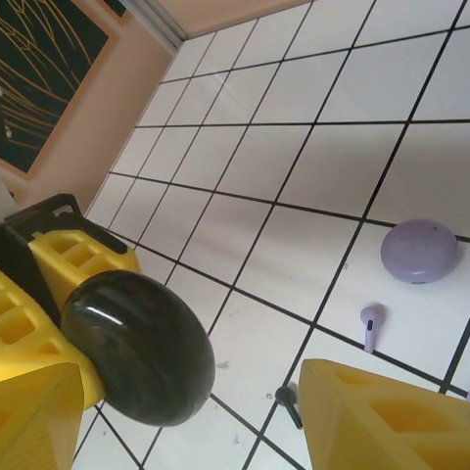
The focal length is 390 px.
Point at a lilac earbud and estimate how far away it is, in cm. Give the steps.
Location: (372, 315)
Edges: (372, 306), (372, 352)
Size in the image = 352 - 306 = 46 px
Actual size ≈ 3.3 cm
Depth = focal length × actual size / size in the image = 390 × 3.3 / 46 = 28.0 cm
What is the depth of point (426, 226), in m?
0.275
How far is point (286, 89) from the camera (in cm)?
48.0
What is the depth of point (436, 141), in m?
0.318
